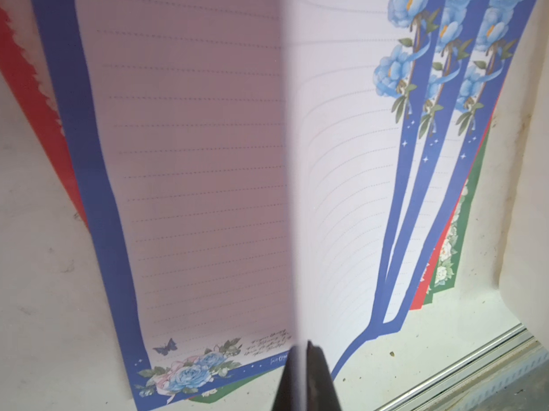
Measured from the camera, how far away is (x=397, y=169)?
0.158 m

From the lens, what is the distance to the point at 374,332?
0.756ft

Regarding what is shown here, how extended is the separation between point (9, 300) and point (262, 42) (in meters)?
0.149

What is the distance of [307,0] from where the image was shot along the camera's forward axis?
11.0 centimetres

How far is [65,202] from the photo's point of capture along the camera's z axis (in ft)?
0.418

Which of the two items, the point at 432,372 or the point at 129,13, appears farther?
the point at 432,372

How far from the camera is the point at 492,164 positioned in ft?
0.589

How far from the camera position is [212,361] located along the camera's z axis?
0.643 feet

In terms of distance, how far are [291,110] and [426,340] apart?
246mm

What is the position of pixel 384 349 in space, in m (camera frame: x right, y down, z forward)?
(0.096, 0.116, 0.252)

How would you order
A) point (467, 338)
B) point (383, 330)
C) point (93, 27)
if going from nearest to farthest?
point (93, 27)
point (383, 330)
point (467, 338)

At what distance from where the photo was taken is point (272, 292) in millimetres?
181

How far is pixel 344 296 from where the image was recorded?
0.200 metres

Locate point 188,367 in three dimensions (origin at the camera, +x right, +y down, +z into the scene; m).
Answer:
(-0.052, 0.093, 0.192)

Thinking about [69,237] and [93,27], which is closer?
[93,27]

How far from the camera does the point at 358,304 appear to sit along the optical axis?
0.208m

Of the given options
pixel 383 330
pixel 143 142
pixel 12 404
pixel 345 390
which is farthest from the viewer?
pixel 345 390

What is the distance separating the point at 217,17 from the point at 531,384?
590 millimetres

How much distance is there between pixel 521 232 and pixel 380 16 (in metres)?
0.185

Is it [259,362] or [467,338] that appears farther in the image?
[467,338]

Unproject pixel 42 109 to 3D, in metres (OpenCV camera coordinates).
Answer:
(-0.079, -0.031, 0.110)

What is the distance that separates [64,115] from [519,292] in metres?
0.304

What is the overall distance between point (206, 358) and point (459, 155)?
192 mm
